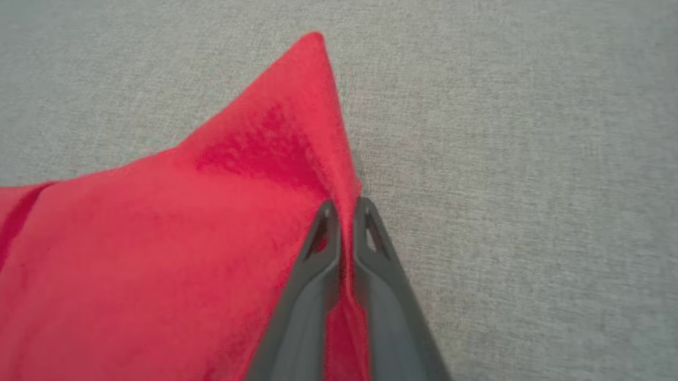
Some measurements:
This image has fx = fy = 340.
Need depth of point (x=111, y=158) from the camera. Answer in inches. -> ~7.2 inches
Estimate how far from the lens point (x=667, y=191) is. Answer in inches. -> ~5.7 inches
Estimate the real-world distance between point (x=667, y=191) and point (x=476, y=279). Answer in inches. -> ~3.7 inches
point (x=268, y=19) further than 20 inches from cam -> no
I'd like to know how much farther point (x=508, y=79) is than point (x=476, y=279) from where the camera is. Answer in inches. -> ~1.5 inches
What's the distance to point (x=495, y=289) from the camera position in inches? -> ~5.4 inches
